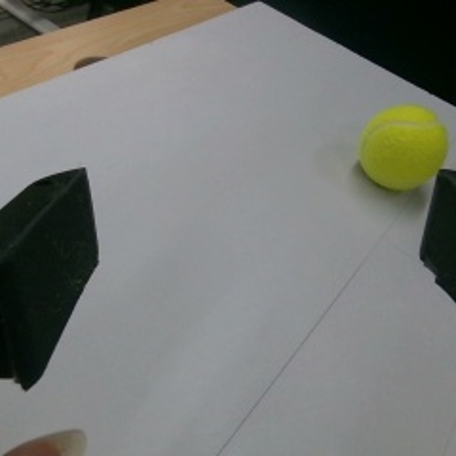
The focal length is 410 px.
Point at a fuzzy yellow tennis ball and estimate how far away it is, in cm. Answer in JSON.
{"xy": [405, 137], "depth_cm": 30.4}
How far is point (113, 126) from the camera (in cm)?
33.3
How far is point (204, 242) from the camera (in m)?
0.277
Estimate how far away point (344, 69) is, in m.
0.477
